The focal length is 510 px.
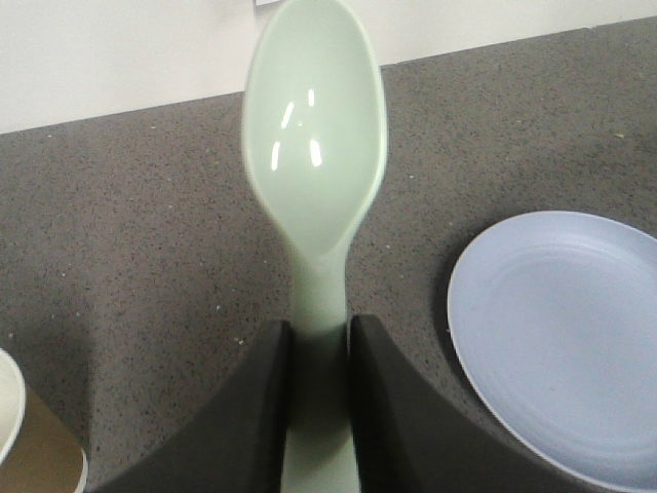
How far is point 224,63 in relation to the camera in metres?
0.56

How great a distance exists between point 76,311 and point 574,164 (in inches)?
19.30

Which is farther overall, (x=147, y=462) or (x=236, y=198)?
(x=236, y=198)

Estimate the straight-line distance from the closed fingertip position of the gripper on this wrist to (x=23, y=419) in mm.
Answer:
207

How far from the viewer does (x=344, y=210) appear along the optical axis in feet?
0.38

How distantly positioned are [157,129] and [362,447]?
0.51 m

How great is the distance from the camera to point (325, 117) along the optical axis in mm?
117

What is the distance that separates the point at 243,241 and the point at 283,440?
0.37 metres

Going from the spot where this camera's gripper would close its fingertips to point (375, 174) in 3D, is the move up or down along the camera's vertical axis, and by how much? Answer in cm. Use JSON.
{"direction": "up", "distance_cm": 4.2}

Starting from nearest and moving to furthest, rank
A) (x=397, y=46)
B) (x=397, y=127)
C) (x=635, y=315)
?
(x=635, y=315)
(x=397, y=127)
(x=397, y=46)

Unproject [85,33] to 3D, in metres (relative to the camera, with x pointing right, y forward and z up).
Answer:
(-0.225, 0.493, 0.184)

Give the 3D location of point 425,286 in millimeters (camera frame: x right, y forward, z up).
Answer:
(91, 435, -53)

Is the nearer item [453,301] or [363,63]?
[363,63]

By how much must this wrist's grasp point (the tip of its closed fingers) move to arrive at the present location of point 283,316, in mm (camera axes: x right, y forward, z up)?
(-29, 299, -47)

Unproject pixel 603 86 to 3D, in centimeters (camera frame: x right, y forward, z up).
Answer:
(33.1, 60.0, 16.0)

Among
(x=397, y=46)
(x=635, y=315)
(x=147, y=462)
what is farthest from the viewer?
(x=397, y=46)

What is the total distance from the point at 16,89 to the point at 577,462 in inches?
23.10

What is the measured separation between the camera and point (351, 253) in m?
0.46

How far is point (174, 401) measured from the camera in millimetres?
377

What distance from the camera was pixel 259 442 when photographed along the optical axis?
0.230 ft

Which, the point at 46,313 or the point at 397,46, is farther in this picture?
the point at 397,46

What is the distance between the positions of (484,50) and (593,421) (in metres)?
0.46

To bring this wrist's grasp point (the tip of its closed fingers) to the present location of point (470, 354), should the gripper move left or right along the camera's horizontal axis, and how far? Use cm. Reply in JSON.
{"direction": "right", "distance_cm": 11.1}

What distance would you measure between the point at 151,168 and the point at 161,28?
140 mm

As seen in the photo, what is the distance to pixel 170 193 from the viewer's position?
50.0cm

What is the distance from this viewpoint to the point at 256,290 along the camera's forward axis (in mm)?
434

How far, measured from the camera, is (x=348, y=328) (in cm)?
11.4
